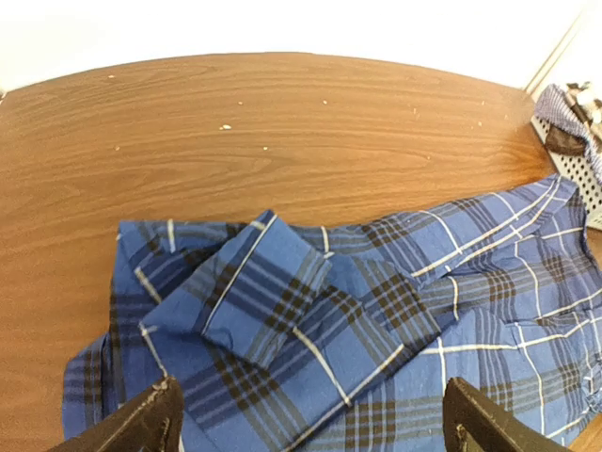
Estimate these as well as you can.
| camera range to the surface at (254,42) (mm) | 445 |
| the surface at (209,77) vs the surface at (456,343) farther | surface at (209,77) |
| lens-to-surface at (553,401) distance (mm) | 222 |
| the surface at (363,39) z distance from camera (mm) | 482 |
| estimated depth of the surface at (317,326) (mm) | 228 |
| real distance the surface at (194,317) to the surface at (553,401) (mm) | 342 |
